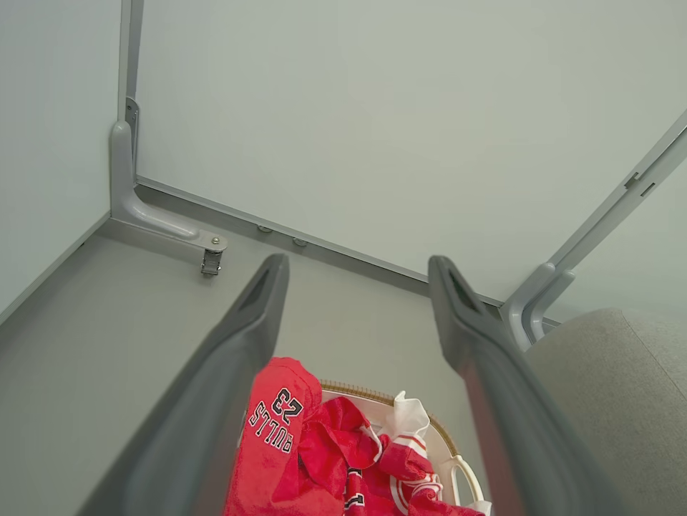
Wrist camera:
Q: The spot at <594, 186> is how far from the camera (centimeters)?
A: Estimated at 73.7 cm.
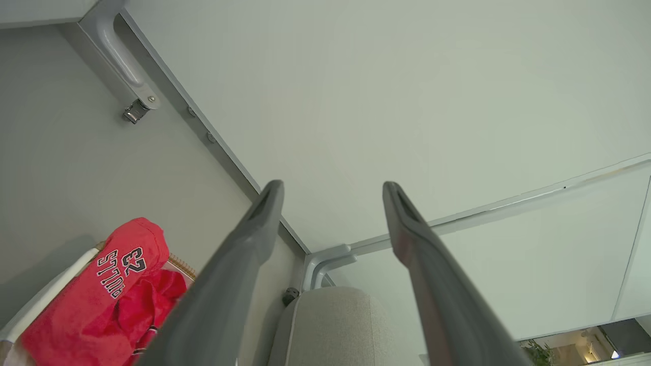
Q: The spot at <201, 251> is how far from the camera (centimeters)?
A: Estimated at 64.9 cm.
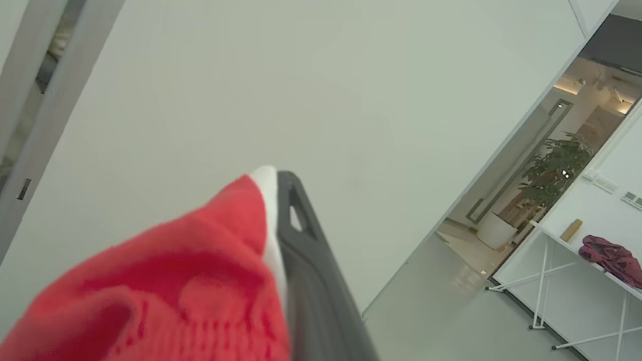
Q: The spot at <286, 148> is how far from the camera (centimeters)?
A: Estimated at 65.9 cm.
